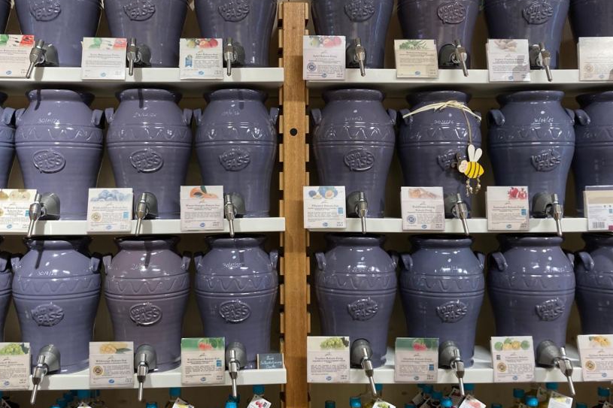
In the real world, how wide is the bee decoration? 6 centimetres
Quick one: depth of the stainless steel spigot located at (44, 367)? 125 centimetres
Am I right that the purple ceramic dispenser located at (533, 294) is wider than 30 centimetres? no
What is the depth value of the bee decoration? 131 centimetres
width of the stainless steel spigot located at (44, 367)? 5 centimetres
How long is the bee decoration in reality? 11 centimetres
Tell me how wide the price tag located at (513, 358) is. 10 centimetres
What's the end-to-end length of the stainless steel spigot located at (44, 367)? 14 centimetres
